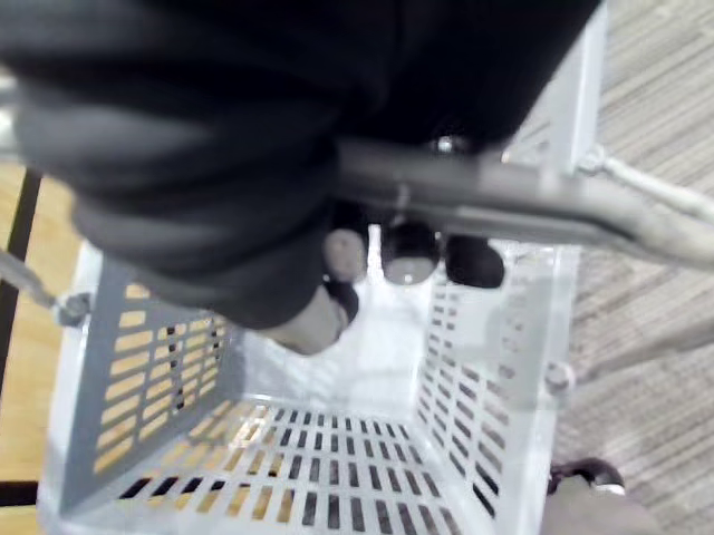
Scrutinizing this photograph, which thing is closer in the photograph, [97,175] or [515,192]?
[97,175]

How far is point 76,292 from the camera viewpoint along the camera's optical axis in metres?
0.181

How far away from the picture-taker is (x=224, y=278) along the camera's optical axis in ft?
0.203

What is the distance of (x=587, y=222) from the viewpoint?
7.1cm

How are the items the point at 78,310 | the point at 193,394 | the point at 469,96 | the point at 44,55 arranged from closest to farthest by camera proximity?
1. the point at 44,55
2. the point at 469,96
3. the point at 78,310
4. the point at 193,394

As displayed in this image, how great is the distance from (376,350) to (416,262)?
27.9cm

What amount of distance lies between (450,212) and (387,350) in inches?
11.84

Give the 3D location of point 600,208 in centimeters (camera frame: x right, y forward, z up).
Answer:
(5.2, 6.9, 1.5)

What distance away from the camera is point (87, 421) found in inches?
7.32

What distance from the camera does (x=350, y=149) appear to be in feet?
0.218

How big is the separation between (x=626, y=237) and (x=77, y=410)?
0.243 meters

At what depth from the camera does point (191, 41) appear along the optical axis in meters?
0.038

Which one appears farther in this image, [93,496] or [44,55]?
[93,496]

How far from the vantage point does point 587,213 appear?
2.73 inches

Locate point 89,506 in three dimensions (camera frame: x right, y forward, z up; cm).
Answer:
(-14.4, 18.5, -12.6)

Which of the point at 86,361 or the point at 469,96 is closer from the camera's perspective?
the point at 469,96

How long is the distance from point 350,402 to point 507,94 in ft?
1.117

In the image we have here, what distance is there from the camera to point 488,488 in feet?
0.685

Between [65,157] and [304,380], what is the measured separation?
1.121 ft

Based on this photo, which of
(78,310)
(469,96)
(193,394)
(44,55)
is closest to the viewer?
(44,55)

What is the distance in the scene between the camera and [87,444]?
0.187 m

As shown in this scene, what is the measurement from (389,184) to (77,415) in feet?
0.688

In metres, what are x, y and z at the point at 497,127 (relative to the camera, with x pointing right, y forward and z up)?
(0.033, 0.075, 0.034)
